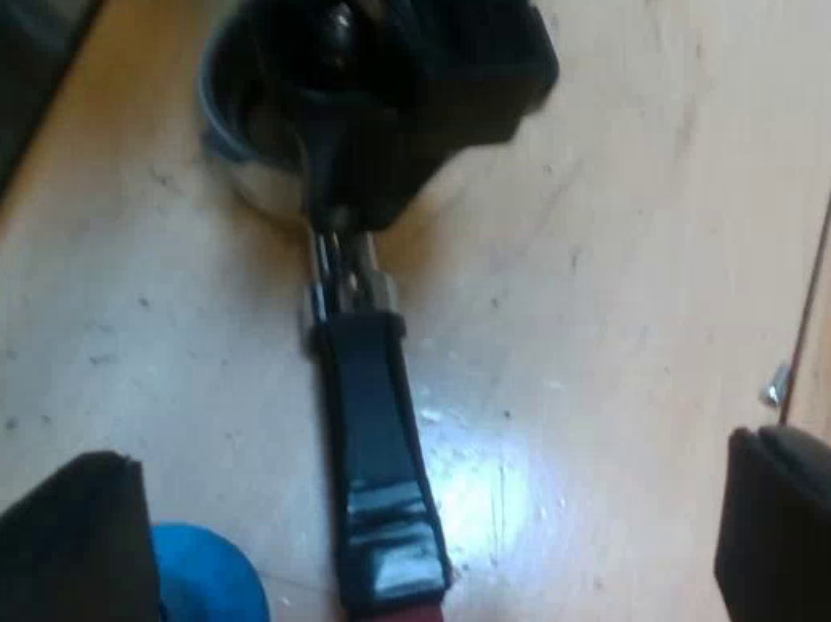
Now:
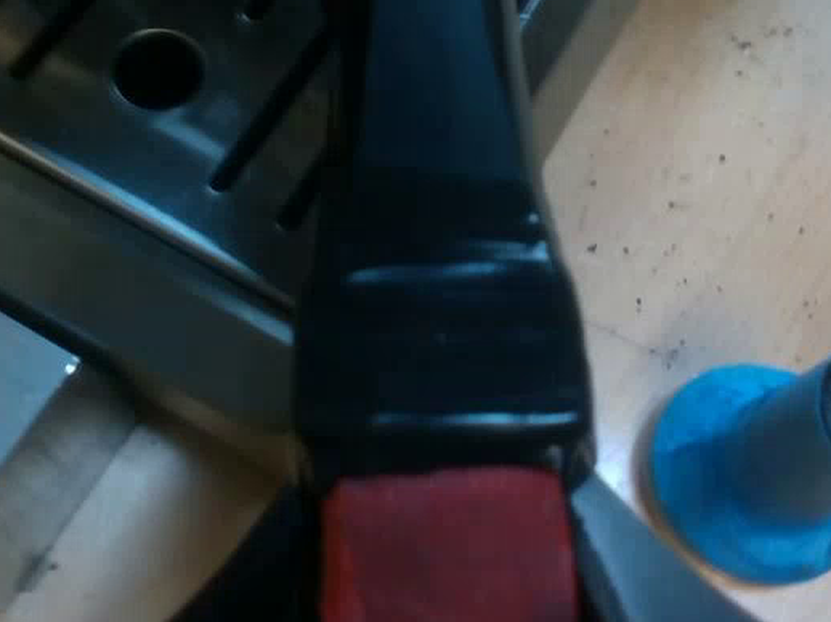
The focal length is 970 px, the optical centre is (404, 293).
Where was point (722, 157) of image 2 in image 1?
[144, 302]
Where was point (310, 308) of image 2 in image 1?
moved
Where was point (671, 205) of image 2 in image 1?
[93, 363]
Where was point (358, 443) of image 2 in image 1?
moved
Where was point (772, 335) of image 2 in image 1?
[195, 480]
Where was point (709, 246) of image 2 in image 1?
[132, 398]
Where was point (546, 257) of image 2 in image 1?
moved
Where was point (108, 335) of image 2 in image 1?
out of view
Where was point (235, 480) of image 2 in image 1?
out of view
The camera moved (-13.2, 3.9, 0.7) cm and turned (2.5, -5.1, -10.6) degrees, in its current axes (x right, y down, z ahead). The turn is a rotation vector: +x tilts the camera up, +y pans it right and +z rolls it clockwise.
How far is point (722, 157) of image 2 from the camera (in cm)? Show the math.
In image 1: (144, 302)
Lens distortion: small
Without the rotation = (144, 302) rotated by (-2.5, 5.1, 10.6) degrees = (233, 304)
Shift in x = 233 - 722 = -489 px
Pixels from centre = 233 - 404 = -171 px
Depth = (focal length * move right - pixels from centre * move ahead) / shift = (970 * (-13.2) - (-171) * 0.7) / (-489) = (-12804 - (-119.7)) / (-489) = -12684.3 / (-489) = 25.9 cm
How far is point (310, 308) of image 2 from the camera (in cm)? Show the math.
In image 1: it moved, so can't triangulate
Depth ~ 9.1 cm
